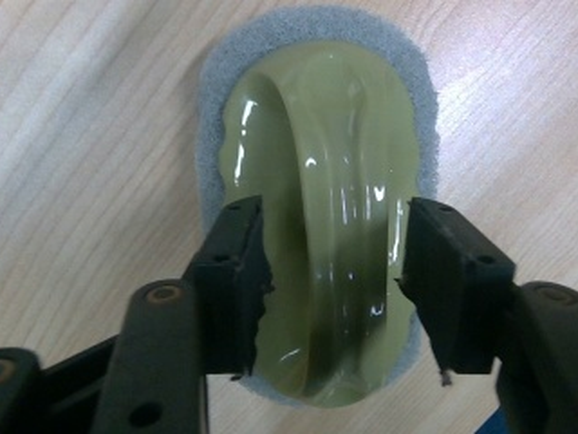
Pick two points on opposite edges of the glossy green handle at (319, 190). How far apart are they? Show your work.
True size ≈ 9.3 cm
Endpoints: (319, 42), (319, 404)
Size in pixels = 404 − 42 = 362 px
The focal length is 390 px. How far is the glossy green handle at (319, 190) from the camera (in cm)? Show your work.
Depth = focal length × true size ÷ size in pixels = 390 × 9.3 ÷ 362 = 10.0 cm
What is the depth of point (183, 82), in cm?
13.5
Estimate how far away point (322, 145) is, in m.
0.09
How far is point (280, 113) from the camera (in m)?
0.10
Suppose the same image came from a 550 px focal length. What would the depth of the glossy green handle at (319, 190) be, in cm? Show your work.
Depth = focal length × true size ÷ size in pixels = 550 × 9.3 ÷ 362 = 14.1 cm
